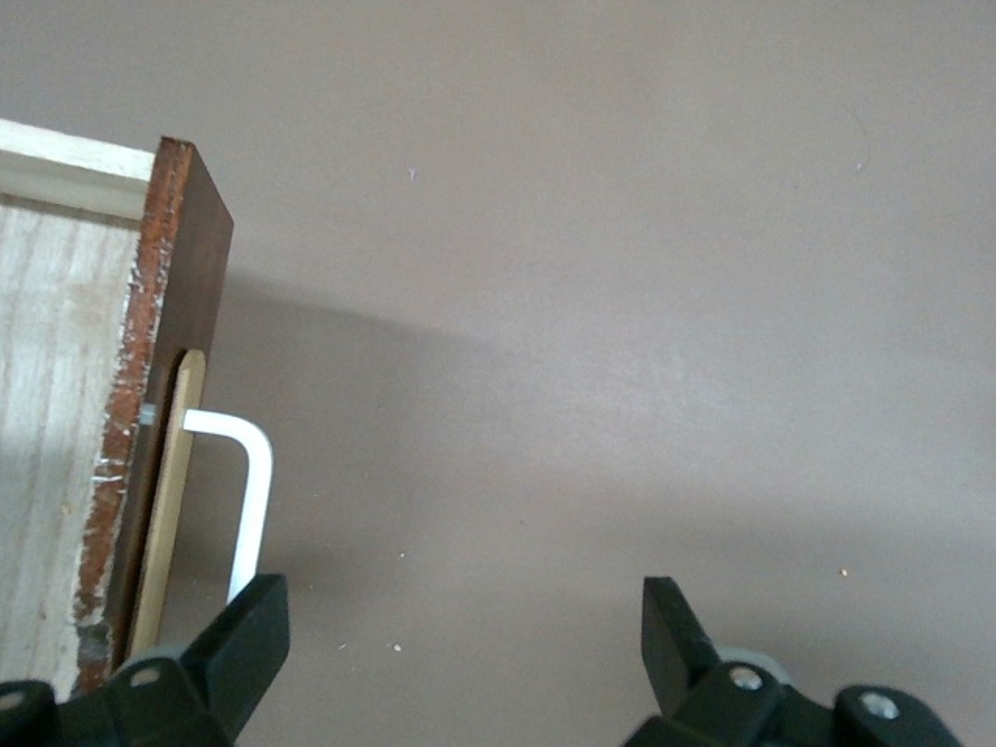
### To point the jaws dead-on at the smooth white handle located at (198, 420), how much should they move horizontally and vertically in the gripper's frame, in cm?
left by 8.1cm / up by 4.8cm

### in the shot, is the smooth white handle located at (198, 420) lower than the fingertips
no

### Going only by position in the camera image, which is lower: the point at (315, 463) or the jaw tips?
the jaw tips

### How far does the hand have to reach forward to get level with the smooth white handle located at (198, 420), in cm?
2.0cm

